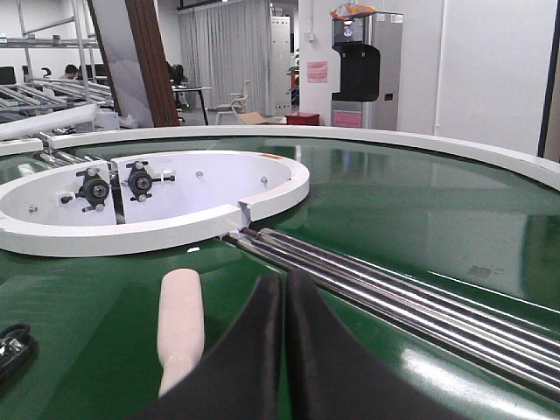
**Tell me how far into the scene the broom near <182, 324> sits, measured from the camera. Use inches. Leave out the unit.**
13.8

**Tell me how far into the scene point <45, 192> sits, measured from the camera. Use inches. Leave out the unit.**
36.6

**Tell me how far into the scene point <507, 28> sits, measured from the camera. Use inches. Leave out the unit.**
118.8

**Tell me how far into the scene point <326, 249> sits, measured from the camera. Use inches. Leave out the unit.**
24.7

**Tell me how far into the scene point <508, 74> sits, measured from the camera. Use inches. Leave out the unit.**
121.3

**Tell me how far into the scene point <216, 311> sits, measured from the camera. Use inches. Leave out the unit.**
18.7

